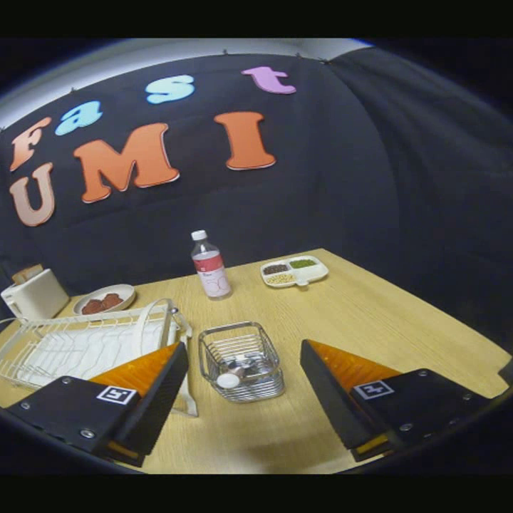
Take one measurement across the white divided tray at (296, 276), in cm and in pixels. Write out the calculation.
Actual size ≈ 15.8 cm
Edge pixels: (262, 278), (325, 266)
Apparent size = √((325 - 262)² + (278 - 266)²) = 64 px
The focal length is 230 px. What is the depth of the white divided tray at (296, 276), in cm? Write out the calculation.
Distance = focal length × actual size / apparent size = 230 × 15.8 / 64 = 56.8 cm
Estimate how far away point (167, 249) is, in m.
0.71
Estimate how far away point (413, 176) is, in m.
0.58
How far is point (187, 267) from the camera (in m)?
0.73
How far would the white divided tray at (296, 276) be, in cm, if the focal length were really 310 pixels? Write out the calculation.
Distance = focal length × actual size / apparent size = 310 × 15.8 / 64 = 76.5 cm
